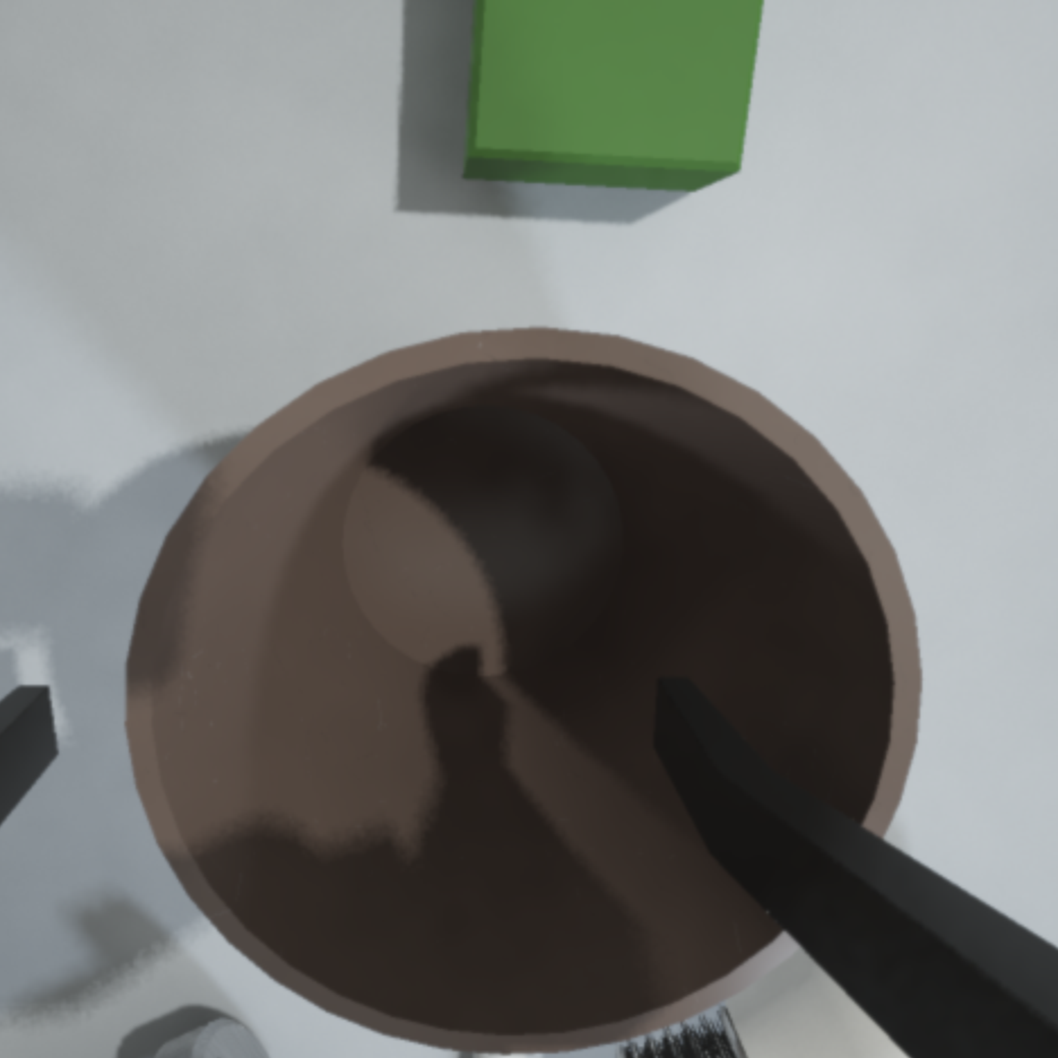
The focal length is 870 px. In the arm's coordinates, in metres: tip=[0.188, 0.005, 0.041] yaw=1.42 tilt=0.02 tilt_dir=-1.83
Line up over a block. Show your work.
Block: at (611, 91)
Where the gripper would land: (379, 592)
Gap right in the picture ≈ 0.038 m
Gap up in the picture ≈ 0.086 m
Picture right, in the arm's axes = (cos(yaw), sin(yaw)) = (cos(1.42), sin(1.42)) = (0.150, 0.989)
Picture up, in the arm's axes = (-sin(yaw), cos(yaw)) = (-0.989, 0.150)
Move = gap right × picture right + gap up × picture up = 0.038 × (0.150, 0.989) + 0.086 × (-0.989, 0.150) = (-0.079, 0.050) m
Goal = tip + move = (0.188, 0.005) + (-0.079, 0.050) = (0.109, 0.055) m
Distance to move = √((-0.079)² + 0.050²) = 0.093 m
Lined up before moving (within 0.02 m)? 0.093 ≥ 0.02, so no
